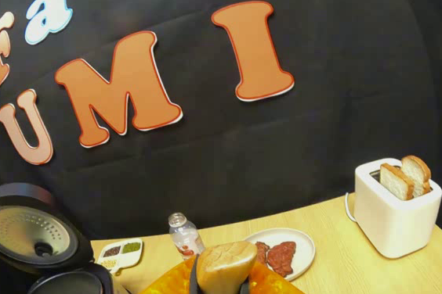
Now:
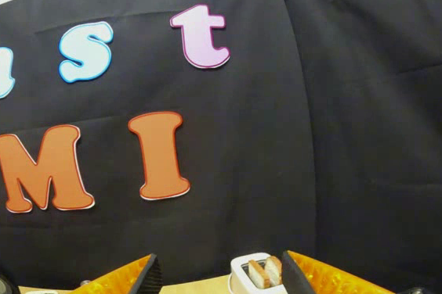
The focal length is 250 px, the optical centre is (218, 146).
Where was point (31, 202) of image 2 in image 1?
[108, 129]
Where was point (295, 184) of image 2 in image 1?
[409, 83]
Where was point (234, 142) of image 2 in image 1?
[337, 32]
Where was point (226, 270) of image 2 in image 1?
[344, 188]
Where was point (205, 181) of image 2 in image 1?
[310, 74]
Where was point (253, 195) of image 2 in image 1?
[367, 94]
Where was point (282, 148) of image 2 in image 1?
[388, 40]
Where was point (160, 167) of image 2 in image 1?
[256, 61]
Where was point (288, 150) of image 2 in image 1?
[394, 43]
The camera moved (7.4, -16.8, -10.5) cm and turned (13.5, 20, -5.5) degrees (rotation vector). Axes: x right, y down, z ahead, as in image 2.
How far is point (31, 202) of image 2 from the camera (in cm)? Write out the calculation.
Same point in image 1: (108, 129)
Lens distortion: too large to triangulate
Depth ≈ 65.4 cm
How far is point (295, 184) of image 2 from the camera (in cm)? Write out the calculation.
Same point in image 1: (409, 83)
Lens distortion: too large to triangulate
Depth ≈ 88.3 cm
